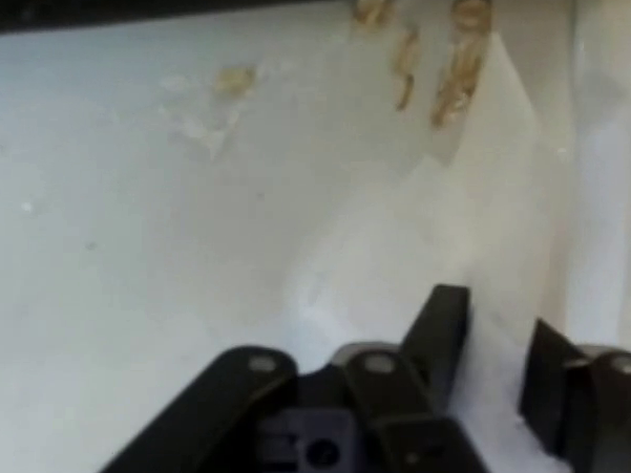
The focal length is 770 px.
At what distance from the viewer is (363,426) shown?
0.365 ft

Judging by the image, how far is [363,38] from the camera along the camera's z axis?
160 mm

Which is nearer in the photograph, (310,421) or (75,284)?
(310,421)

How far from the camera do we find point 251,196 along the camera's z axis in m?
0.153

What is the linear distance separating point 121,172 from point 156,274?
2.2 cm

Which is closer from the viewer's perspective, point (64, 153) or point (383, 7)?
point (64, 153)

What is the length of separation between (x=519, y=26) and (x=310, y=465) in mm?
132

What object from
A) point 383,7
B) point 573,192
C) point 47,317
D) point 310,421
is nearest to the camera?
point 310,421

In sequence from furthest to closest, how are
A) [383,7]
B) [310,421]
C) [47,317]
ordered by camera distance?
[383,7]
[47,317]
[310,421]

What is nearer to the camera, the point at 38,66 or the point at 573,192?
the point at 38,66

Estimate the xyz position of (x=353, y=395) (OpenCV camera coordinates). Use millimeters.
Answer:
(6, 24, 116)

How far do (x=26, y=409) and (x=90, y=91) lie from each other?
5.7 centimetres

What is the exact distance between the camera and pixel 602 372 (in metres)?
0.124

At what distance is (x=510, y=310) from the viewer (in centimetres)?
15.2

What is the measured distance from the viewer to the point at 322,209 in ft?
0.547

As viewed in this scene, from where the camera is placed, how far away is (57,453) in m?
0.143

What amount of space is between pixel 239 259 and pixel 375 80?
0.049 m

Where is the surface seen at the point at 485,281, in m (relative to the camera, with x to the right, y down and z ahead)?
(0.036, 0.010, 0.164)

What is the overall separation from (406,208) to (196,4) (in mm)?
78

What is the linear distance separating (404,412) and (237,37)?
0.073m

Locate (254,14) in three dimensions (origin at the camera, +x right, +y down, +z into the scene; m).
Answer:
(-0.011, -0.041, 0.141)

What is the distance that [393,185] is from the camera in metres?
0.180

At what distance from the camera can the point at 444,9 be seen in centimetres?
17.4
